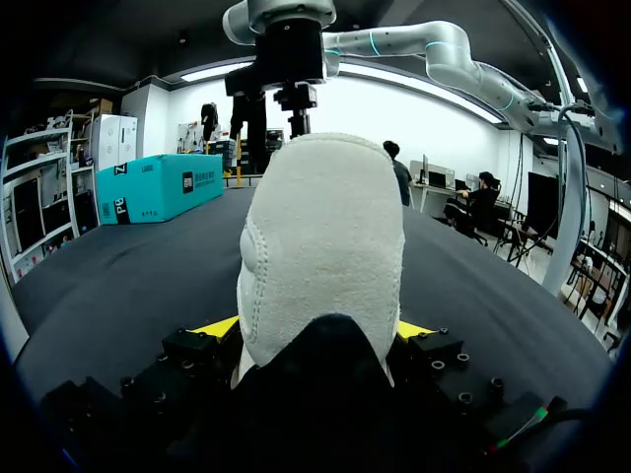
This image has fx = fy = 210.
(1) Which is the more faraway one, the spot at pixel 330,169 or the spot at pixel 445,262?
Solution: the spot at pixel 445,262
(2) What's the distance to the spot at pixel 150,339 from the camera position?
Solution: 10.7 centimeters
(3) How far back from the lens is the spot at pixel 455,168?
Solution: 307.5 centimeters
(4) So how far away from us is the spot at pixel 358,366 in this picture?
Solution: 6.0 centimeters
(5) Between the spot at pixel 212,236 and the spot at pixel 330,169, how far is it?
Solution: 30.3 centimeters
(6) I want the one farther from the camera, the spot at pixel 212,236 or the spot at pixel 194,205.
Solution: the spot at pixel 194,205
